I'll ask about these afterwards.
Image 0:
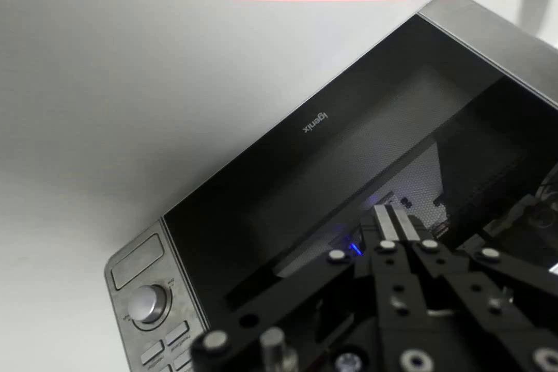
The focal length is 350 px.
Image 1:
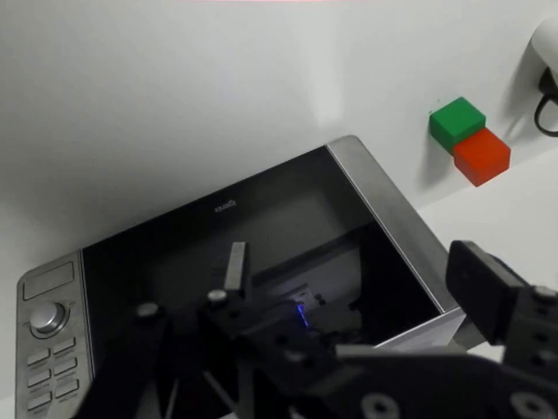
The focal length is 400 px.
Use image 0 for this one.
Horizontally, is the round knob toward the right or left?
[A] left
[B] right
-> [A]
